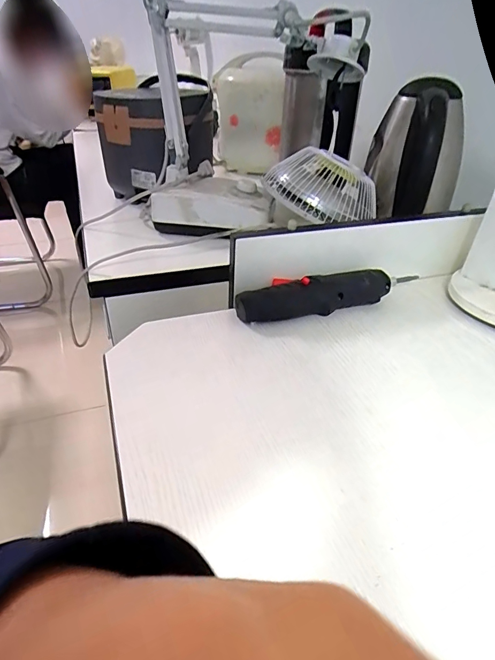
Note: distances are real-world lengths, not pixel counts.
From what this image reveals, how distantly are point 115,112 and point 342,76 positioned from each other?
1.290 feet

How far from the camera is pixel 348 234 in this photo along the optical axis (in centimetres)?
52.2

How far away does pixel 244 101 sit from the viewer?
935 millimetres

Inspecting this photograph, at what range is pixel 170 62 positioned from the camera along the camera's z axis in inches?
25.10

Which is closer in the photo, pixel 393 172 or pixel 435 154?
pixel 435 154

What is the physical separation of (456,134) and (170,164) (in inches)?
17.40

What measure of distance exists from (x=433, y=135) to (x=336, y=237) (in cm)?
23.8

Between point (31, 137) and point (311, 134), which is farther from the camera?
point (31, 137)

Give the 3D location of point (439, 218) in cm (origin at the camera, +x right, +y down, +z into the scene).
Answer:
(24.8, -14.4, 55.6)

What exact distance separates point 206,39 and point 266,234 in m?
2.089

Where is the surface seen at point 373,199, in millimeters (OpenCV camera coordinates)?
(196, -204, 669)

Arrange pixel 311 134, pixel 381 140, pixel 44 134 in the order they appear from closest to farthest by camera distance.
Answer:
pixel 381 140 → pixel 311 134 → pixel 44 134

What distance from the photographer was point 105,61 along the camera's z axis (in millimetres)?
2328

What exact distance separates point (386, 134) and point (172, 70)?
34.7cm

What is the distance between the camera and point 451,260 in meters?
0.603

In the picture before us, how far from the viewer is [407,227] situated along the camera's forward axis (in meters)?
0.547

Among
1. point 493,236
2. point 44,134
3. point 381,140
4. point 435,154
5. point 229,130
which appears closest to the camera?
point 493,236

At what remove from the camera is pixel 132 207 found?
735mm

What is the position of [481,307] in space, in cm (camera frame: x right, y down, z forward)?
(28.0, -2.7, 51.0)

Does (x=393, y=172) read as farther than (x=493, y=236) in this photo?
Yes

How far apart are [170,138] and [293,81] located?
28.8 cm

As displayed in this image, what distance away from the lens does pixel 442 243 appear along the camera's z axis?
583 mm

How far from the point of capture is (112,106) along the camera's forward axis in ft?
2.428
